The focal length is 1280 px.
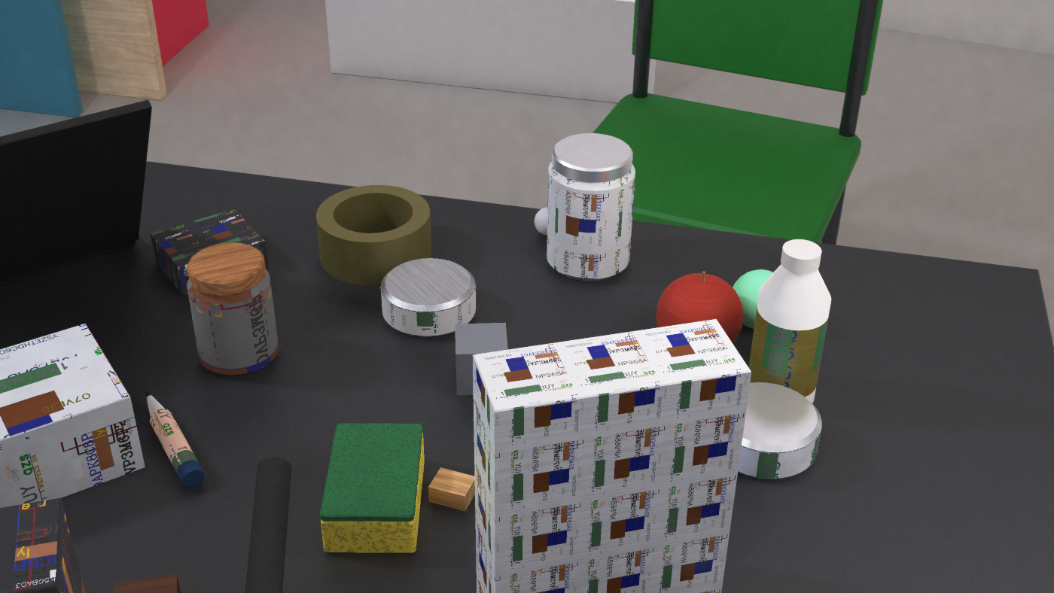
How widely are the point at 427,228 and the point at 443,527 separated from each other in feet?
1.197

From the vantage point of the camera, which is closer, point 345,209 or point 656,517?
point 656,517

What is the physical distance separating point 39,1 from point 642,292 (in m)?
2.409

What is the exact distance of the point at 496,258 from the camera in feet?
4.079

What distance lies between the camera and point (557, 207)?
1178 mm

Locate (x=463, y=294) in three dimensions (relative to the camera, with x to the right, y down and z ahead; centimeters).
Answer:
(-5.6, -0.2, 112.8)

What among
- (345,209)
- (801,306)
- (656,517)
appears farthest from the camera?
(345,209)

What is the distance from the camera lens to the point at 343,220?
4.094 feet

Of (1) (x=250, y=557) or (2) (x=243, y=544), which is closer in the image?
(1) (x=250, y=557)

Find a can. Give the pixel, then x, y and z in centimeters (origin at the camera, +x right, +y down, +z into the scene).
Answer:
[778, 433], at (19.3, 10.4, 97.5)

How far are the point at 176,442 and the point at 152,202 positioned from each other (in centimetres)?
42.0

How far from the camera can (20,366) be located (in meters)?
0.976

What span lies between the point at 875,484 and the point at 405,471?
1.184ft

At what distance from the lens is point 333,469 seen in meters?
0.931

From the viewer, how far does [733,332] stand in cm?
108.4

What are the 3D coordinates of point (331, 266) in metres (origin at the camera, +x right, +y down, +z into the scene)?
(-0.185, -0.028, 1.208)

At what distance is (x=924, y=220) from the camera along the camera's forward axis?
113.59 inches

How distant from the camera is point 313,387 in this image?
107.2 cm
